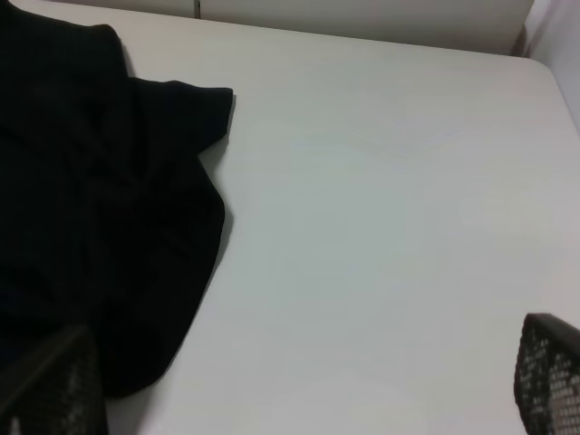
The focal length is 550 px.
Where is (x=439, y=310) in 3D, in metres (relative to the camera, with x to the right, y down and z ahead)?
(0.113, 0.071, 0.423)

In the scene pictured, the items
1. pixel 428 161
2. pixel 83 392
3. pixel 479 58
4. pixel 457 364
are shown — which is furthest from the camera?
pixel 479 58

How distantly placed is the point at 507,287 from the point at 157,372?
0.277m

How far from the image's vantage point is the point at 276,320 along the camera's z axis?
1.317 ft

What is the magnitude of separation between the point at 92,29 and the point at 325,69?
258mm

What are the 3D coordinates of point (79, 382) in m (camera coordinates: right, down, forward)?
(-0.044, 0.034, 0.114)

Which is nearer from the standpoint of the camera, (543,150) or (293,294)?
(293,294)

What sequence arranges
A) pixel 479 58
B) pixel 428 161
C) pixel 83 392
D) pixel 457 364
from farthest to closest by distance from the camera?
1. pixel 479 58
2. pixel 428 161
3. pixel 457 364
4. pixel 83 392

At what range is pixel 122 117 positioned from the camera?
0.505 meters

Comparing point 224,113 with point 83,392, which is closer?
point 83,392

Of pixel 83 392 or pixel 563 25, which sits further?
pixel 563 25

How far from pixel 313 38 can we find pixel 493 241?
33.8 cm

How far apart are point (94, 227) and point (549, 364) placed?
1.212ft

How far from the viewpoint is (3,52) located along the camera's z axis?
1.819ft

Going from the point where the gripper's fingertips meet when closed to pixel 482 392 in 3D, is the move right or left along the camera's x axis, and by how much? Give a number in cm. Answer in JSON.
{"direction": "right", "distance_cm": 12.8}

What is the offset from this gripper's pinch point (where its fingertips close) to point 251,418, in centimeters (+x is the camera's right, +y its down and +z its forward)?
(-2.8, 9.6, 23.0)

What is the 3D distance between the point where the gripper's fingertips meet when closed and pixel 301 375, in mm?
265

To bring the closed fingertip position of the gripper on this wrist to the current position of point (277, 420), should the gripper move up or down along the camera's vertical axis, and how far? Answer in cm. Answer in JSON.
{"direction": "down", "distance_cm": 9.8}

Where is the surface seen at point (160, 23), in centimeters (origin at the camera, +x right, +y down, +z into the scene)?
(-15.3, -22.8, 65.1)

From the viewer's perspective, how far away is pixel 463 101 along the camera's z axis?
0.622 meters

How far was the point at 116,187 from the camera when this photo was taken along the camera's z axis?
0.450m

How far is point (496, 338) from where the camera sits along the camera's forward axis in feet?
1.358

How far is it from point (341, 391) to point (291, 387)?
1.31 inches

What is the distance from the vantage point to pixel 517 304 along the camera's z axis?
43.8cm

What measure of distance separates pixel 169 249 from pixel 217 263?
0.128 feet

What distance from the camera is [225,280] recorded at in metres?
0.422

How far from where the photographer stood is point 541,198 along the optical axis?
528 mm
